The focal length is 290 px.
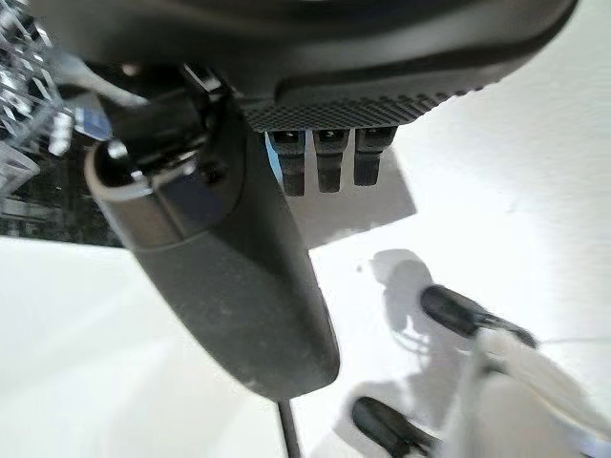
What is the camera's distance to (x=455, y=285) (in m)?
0.595

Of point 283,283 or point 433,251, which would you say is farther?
point 433,251

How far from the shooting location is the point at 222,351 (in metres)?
0.074

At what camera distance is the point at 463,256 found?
0.598m

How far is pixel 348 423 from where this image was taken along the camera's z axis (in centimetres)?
64.5

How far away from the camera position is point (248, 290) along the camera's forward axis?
0.209 feet

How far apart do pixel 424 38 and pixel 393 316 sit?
2.146ft

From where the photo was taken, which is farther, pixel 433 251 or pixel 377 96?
pixel 433 251

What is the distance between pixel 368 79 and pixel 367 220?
65.7 centimetres

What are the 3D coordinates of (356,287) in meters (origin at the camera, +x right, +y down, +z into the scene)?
(0.122, 0.116, 0.679)

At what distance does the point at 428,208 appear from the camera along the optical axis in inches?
25.28

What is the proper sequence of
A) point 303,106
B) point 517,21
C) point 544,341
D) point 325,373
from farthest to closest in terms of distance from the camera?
point 544,341
point 325,373
point 303,106
point 517,21

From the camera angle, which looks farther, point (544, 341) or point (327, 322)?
point (544, 341)

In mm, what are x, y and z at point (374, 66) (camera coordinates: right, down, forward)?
(12, -30, 50)

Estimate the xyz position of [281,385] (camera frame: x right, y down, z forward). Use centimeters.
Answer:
(-0.7, 4.3, 8.5)

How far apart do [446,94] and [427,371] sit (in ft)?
2.170

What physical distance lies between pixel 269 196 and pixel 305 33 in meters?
0.029

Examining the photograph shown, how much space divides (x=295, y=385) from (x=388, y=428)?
2.020ft

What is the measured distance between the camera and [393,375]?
0.624m

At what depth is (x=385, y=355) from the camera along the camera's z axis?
25.05 inches

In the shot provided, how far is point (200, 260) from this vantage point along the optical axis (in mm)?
56

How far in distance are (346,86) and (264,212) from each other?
29 mm

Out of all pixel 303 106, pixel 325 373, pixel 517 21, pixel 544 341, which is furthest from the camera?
pixel 544 341
